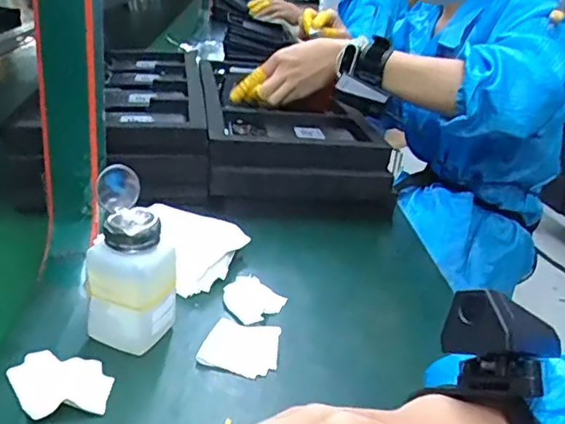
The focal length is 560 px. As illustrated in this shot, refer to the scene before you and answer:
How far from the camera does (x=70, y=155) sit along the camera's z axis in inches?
18.92

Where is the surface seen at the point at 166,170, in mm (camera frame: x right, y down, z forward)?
(-131, -46, 632)

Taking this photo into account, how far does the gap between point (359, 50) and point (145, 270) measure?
43.1 centimetres

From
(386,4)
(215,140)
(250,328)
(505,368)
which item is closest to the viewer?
(505,368)

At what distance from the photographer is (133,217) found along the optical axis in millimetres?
401

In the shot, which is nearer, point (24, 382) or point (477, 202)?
point (24, 382)

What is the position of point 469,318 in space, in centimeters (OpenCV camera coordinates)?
(8.5, 4.8, 25.5)

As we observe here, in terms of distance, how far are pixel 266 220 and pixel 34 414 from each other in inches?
13.24

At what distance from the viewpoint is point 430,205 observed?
0.904 m

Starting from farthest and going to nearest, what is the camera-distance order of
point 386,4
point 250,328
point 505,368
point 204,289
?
point 386,4
point 204,289
point 250,328
point 505,368

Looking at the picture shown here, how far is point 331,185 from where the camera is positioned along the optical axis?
64.5 cm

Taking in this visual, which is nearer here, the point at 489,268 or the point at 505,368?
the point at 505,368

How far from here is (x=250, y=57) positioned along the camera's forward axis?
4.797 feet

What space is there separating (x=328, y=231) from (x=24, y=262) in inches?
12.48

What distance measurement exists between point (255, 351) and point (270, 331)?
2.3 centimetres

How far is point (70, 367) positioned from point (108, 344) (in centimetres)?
3.6

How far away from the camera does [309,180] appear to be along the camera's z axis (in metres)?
0.639

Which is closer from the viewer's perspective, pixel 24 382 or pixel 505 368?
pixel 505 368

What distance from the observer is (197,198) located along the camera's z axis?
640mm

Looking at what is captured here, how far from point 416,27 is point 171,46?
447 mm

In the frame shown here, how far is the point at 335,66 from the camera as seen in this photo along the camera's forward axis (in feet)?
2.267

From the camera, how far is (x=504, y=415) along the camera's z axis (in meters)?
0.254

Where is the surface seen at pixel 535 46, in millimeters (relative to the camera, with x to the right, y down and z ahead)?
(288, -188, 636)
